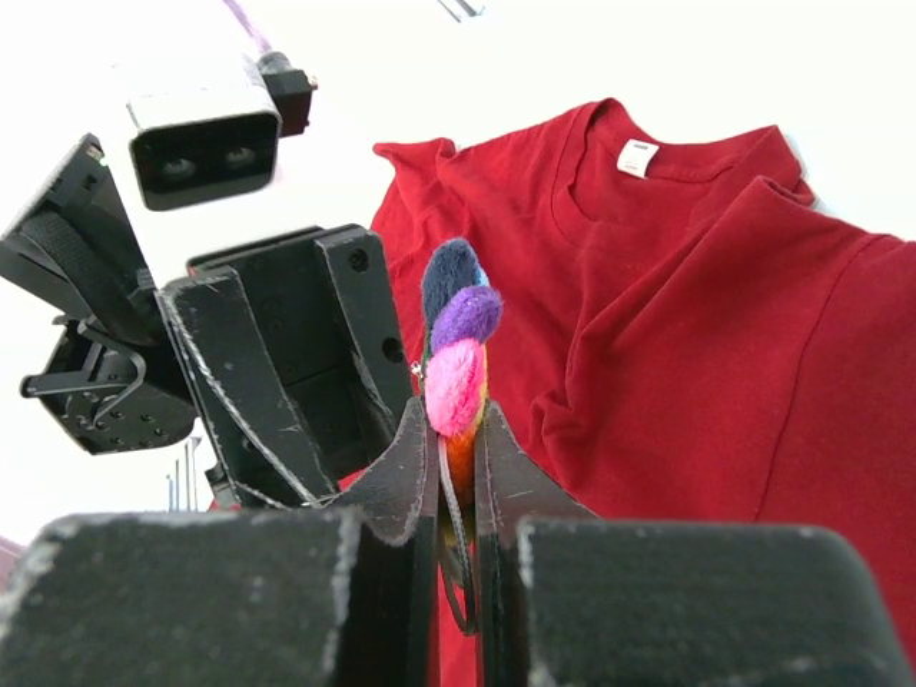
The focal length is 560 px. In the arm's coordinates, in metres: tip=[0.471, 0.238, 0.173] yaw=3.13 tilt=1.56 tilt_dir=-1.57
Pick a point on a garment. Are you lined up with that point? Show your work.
Garment: pixel (702, 351)
Going straight down, the gripper lands at: (703, 541)
Error right in the image ≈ 0.024 m
Error up in the image ≈ 0.083 m
Image right, in the arm's axes = (cos(yaw), sin(yaw)) = (cos(3.13), sin(3.13)) = (-1.000, 0.012)
Image up, in the arm's axes = (-sin(yaw), cos(yaw)) = (-0.012, -1.000)
Move = error right * image right + error up * image up = 0.024 * (-1.000, 0.012) + 0.083 * (-0.012, -1.000) = (-0.025, -0.083) m
Goal = tip + move = (0.471, 0.238) + (-0.025, -0.083) = (0.446, 0.155) m
Distance to move = sqrt((-0.025)^2 + (-0.083)^2) = 0.087 m
Lined up (within 0.02 m)? 0.087 >= 0.02, so no
